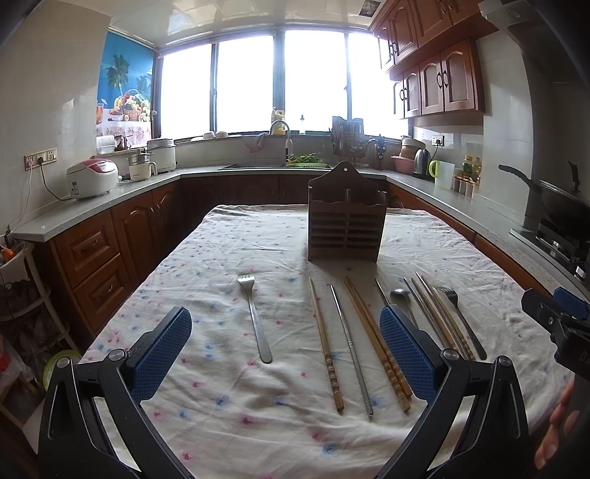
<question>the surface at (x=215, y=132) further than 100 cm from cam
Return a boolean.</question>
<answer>true</answer>
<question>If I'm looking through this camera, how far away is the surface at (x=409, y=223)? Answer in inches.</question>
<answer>approximately 25.4 in</answer>
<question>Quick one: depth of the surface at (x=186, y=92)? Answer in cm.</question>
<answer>approximately 185.5 cm</answer>
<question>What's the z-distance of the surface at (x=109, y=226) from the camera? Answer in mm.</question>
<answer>approximately 836 mm</answer>
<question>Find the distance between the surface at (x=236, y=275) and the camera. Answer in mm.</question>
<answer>approximately 384 mm</answer>
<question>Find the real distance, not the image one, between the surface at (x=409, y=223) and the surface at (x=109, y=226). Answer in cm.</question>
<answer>approximately 123.2 cm</answer>
